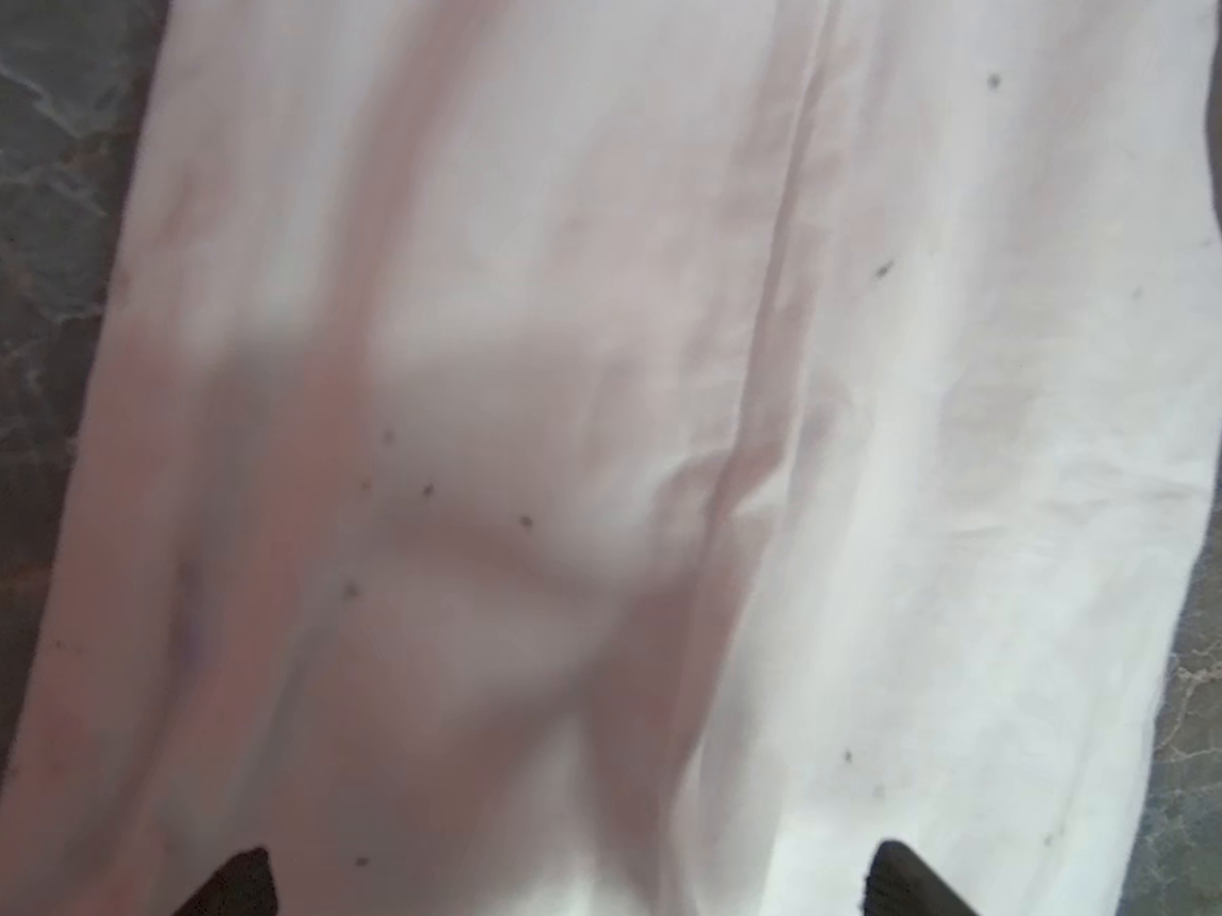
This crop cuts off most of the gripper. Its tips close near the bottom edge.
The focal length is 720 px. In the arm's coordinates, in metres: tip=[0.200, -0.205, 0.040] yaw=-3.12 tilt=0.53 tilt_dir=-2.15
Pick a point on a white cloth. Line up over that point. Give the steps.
White cloth: at (594, 244)
Spot straight below the gripper: (504, 783)
Gap right in the picture ≈ 0.014 m
Gap up in the picture ≈ 0.086 m
Picture right, in the arm's axes = (cos(yaw), sin(yaw)) = (cos(-3.12), sin(-3.12)) = (-1.000, -0.022)
Picture up, in the arm's axes = (-sin(yaw), cos(yaw)) = (0.022, -1.000)
Move = gap right * picture right + gap up * picture up = 0.014 * (-1.000, -0.022) + 0.086 * (0.022, -1.000) = (-0.012, -0.086) m
Target = tip + move = (0.200, -0.205) + (-0.012, -0.086) = (0.188, -0.291) m
Length of the move = sqrt((-0.012)^2 + (-0.086)^2) = 0.087 m
Lined up before the move (within 0.02 m)? 0.087 >= 0.02, so no
